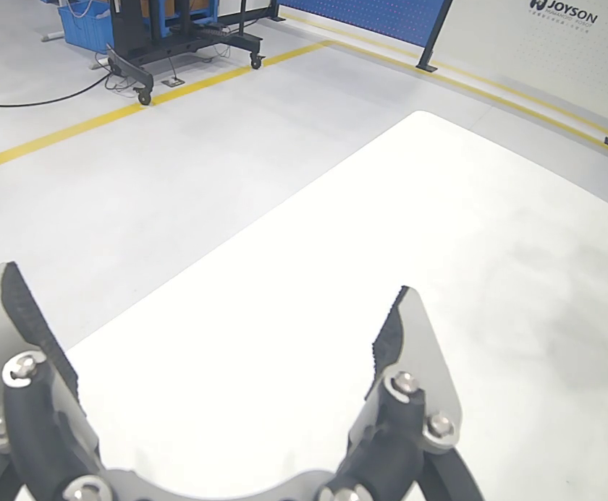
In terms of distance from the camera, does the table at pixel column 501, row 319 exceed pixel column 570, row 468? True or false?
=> true
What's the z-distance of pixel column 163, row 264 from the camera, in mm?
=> 1131 mm from the camera.
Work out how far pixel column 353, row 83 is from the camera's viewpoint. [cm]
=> It's about 265.0 cm away.
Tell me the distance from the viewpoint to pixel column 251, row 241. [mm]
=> Estimated at 451 mm.
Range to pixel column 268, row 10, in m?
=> That's 3.434 m.
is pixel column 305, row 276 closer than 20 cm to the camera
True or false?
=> false
